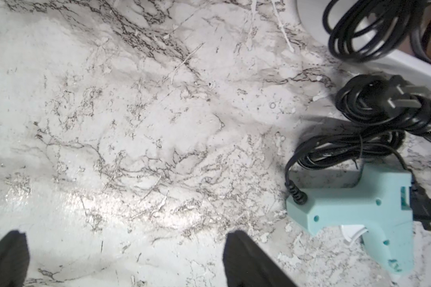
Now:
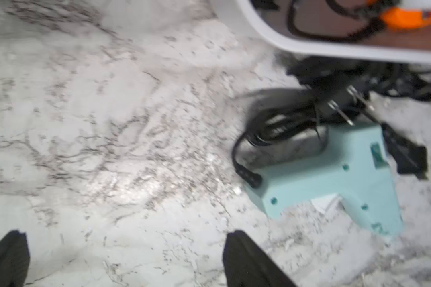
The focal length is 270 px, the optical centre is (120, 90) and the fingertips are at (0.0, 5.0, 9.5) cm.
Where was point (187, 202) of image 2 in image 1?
[219, 238]
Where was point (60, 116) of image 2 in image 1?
[132, 133]
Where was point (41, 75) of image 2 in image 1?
[127, 93]
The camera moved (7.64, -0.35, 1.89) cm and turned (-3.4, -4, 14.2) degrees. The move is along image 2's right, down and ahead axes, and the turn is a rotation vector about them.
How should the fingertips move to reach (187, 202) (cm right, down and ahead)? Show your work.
Same point in image 1: (219, 238)
Lens distortion: small
Without the rotation = (219, 238) rotated by (3.4, 4, -14.2) degrees = (270, 191)
Shift in x = 270 - 187 = 83 px
Pixels from centre = 270 - 120 = 150 px
Depth = (focal length × move right - pixels from centre × move ahead) / shift = (270 × 7.64 - 150 × 1.89) / 83 = (2062.8 - 283.5) / 83 = 1779.3 / 83 = 21.4 cm
Right of the camera ≈ 5.3 cm
Down from the camera ≈ 8.3 cm
From the fingertips = (right, down, depth) - fingertips = (5.3, 8.3, 21.4) - (0.0, 5.0, 9.5) = (5.3, 3.3, 11.9) cm
Between the fingers? no
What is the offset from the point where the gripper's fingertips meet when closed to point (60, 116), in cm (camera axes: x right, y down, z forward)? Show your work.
Same point in image 1: (132, 133)
Lens distortion: small
Without the rotation = (132, 133) rotated by (3.4, 4, -14.2) degrees = (159, 111)
Shift in x = 159 - 60 = 99 px
Pixels from centre = 159 - 120 = 39 px
Depth = (focal length × move right - pixels from centre × move ahead) / shift = (270 × 7.64 - 39 × 1.89) / 99 = (2062.8 - 73.71) / 99 = 1989.09 / 99 = 20.1 cm
Right of the camera = (x - centre x) × depth / focal length = (60 - 120) × 20.1 / 270 = -4.5 cm
Down from the camera = (y - centre y) × depth / focal length = (116 - 90) × 20.1 / 270 = 1.9 cm
From the fingertips = (right, down, depth) - fingertips = (-4.5, 1.9, 20.1) - (0.0, 5.0, 9.5) = (-4.5, -3.1, 10.6) cm
Between the fingers? no
